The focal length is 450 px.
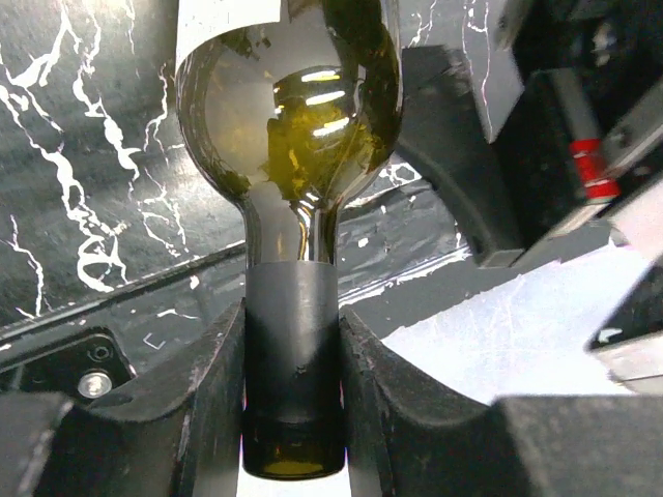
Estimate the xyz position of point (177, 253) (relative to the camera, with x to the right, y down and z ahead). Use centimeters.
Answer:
(-9.9, 0.3, 28.3)

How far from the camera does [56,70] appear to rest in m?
0.218

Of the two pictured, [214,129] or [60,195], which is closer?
[214,129]

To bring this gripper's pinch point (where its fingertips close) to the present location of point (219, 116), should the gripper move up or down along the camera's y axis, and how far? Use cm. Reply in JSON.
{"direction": "up", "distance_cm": 5.6}

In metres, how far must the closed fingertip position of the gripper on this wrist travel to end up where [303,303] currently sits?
0.028

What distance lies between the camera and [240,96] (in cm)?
12.1

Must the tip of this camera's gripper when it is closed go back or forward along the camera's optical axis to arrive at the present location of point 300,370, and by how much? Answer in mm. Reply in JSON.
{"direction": "back", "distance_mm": 31}

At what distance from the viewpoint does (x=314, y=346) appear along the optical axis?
120 mm

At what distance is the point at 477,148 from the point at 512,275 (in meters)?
0.279

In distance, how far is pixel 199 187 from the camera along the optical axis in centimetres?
27.3

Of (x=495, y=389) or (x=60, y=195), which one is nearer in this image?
(x=60, y=195)

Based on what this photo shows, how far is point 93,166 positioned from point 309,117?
176mm

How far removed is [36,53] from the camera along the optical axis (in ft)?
0.695

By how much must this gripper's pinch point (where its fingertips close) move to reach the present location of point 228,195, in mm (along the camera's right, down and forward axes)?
(-19, -36, -12)

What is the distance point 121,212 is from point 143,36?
3.88 inches

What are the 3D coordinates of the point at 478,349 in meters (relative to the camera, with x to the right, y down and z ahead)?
(0.145, 0.101, 0.454)

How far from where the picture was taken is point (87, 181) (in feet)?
0.800

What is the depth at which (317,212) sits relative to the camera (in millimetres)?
130

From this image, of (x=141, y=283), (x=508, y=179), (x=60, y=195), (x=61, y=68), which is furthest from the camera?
(x=141, y=283)

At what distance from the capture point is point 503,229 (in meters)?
0.171

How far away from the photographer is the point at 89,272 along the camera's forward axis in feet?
0.865

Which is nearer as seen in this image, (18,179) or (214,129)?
(214,129)

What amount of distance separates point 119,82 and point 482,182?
191 millimetres

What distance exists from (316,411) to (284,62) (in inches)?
3.65

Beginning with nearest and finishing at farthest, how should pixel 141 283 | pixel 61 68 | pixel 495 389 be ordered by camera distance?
1. pixel 61 68
2. pixel 141 283
3. pixel 495 389

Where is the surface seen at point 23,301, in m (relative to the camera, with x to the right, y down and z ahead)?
(-0.184, 0.032, 0.253)
